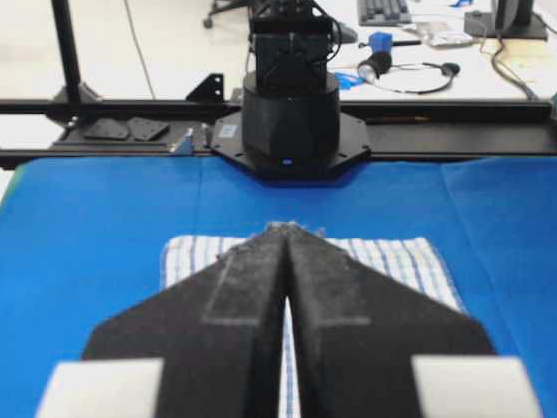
**Question:** Determine whether the spot at pixel 457,48 is positioned farther from the camera than the spot at pixel 63,0.
**Answer:** Yep.

**Question:** Point to any black table rail.
**Answer:** 446,136

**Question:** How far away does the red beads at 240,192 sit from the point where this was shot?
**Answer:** Red beads not found.

